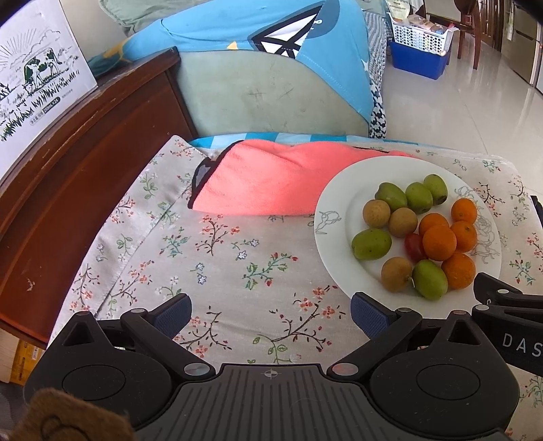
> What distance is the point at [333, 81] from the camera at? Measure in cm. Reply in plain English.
From where the picture was taken, the point at [333, 81] is about 29.8cm away.
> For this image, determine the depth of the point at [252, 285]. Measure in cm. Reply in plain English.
From where the picture was taken, the point at [252, 285] is about 23.5cm away.
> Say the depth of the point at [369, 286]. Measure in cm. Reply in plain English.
Along the camera's viewing axis, the point at [369, 286] is 20.1cm out.
